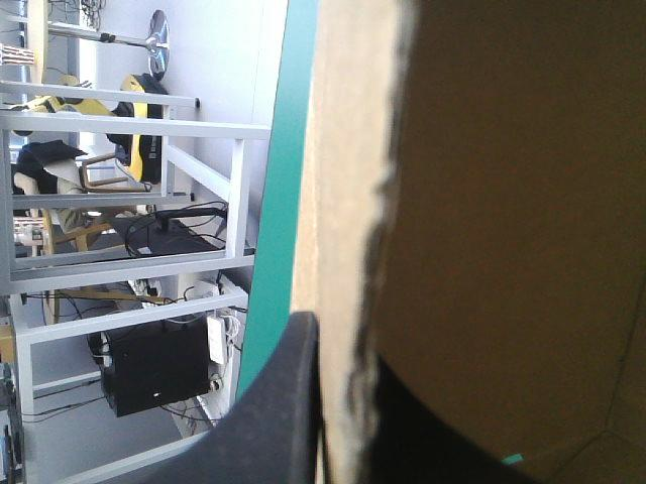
- distance camera pixel (25, 368)
a: 1244 mm
b: 2006 mm
- b
- Give me the depth of pixel (90, 127).
a: 2053 mm
b: 1309 mm
c: 3221 mm
- a
- Pick the farther one: pixel (249, 464) or pixel (286, 196).
a: pixel (249, 464)
b: pixel (286, 196)
- b
- Pixel (251, 394) is how far from the camera?
a: 273 mm
b: 81 mm
c: 149 mm
d: 500 mm
- b
- Which is nearer to us in this shot, pixel (219, 266) or pixel (383, 440)?
a: pixel (219, 266)
b: pixel (383, 440)
- b
